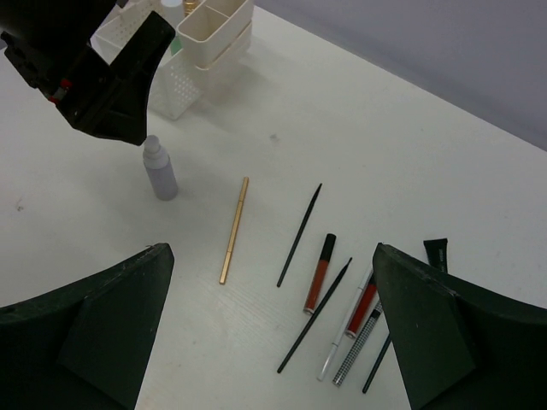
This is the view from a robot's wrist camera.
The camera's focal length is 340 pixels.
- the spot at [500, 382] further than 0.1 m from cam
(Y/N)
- N
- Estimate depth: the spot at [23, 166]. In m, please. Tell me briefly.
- Around 0.458 m.
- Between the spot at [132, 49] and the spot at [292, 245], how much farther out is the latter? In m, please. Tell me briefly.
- Looks like 0.193 m.
